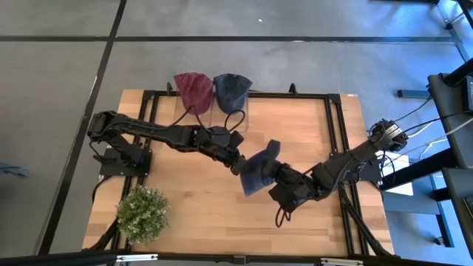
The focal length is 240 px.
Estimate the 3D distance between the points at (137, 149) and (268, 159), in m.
0.524
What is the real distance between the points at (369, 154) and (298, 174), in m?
0.196
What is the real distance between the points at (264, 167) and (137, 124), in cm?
38.4
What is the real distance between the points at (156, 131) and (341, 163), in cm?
52.3
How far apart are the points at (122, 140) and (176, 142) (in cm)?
25.6
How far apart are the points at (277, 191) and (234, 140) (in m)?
0.202
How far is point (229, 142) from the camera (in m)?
0.740
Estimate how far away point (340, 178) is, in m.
0.614
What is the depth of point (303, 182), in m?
0.641
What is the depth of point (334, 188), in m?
0.612
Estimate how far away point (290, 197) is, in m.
0.617
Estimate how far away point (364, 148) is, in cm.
62.9
